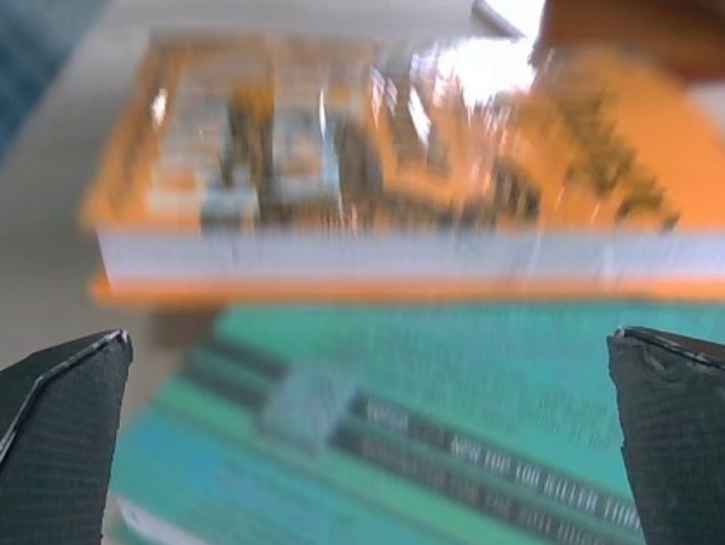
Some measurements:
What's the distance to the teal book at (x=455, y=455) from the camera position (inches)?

7.4 in.

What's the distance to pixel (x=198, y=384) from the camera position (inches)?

7.9 in.

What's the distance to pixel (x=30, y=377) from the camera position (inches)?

2.9 in.

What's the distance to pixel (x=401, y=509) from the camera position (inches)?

6.9 in.

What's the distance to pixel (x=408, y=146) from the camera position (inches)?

9.9 in.

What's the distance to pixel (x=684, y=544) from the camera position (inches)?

3.2 in.

